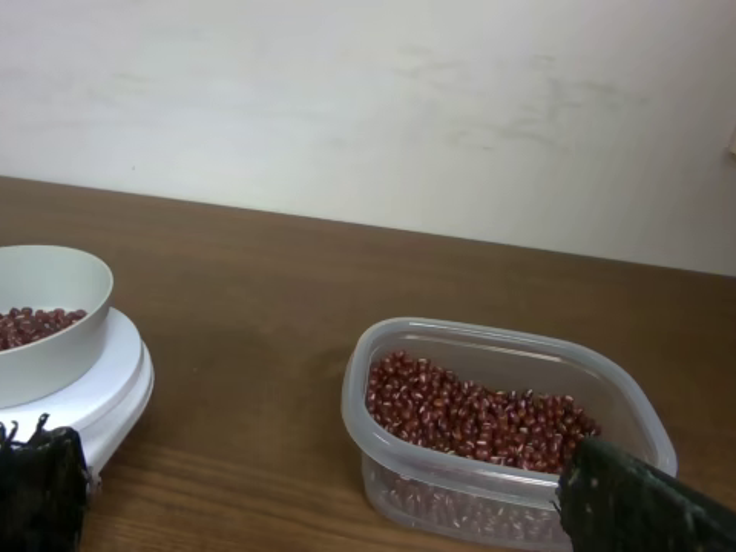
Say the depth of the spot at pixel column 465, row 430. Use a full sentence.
The depth of the spot at pixel column 465, row 430 is 27.7 cm.
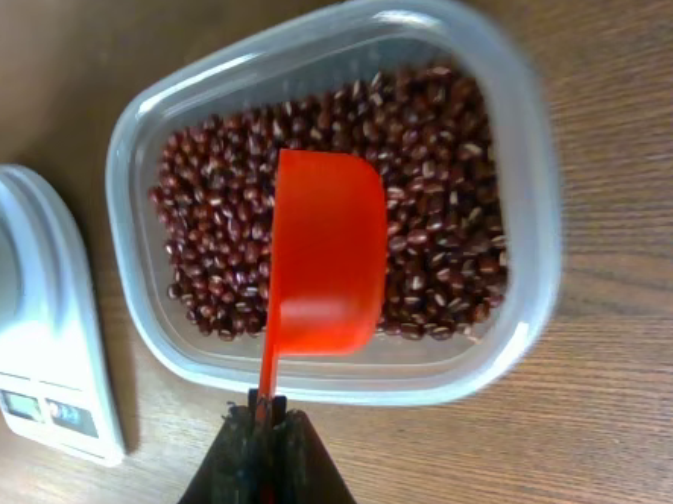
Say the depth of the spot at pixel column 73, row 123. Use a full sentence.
The depth of the spot at pixel column 73, row 123 is 31.9 cm.
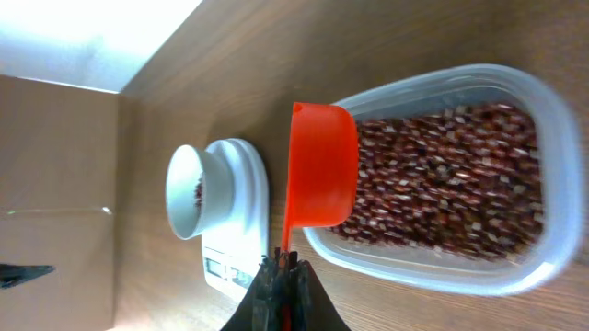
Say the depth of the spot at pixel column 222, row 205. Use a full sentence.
The depth of the spot at pixel column 222, row 205 is 36.1 cm.
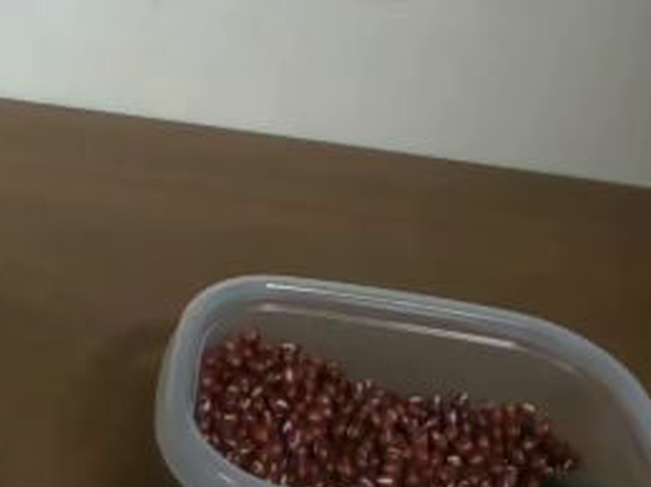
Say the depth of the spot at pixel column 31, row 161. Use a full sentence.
The depth of the spot at pixel column 31, row 161 is 51.9 cm.
